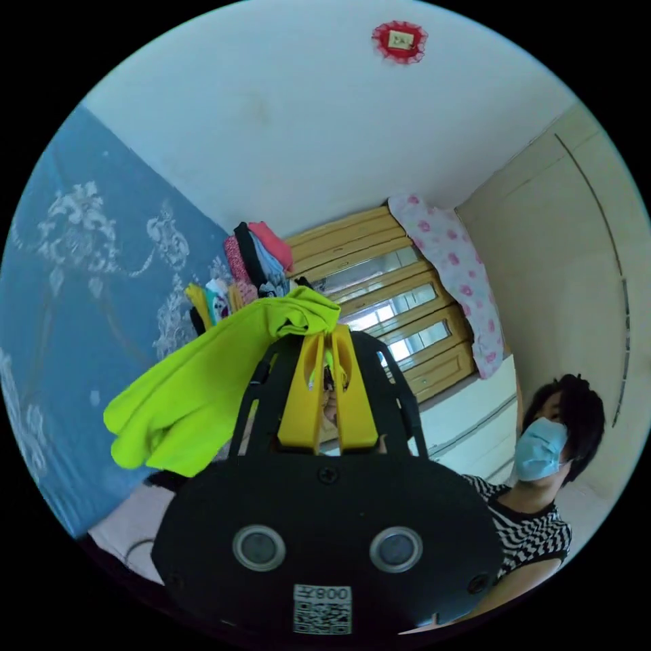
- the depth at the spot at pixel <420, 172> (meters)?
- 1.18m
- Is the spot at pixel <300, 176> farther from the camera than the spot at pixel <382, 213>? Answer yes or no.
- no
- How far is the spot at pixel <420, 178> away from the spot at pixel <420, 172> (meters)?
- 0.09m
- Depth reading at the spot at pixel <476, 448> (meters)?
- 1.51m
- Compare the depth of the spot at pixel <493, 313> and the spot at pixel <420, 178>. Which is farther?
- the spot at pixel <493, 313>
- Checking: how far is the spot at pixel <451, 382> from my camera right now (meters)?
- 1.61m
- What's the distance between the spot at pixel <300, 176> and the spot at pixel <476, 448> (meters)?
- 3.02m
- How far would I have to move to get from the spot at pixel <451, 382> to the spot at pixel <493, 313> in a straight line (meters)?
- 0.85m
